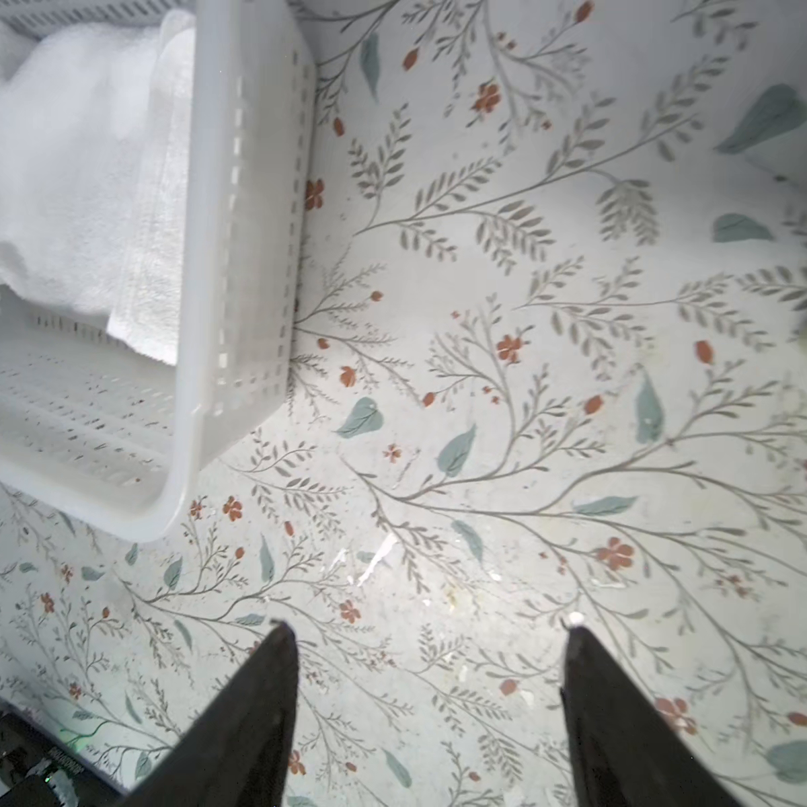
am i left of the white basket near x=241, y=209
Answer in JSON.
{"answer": false}

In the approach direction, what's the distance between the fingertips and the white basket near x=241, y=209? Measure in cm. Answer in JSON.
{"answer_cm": 14}

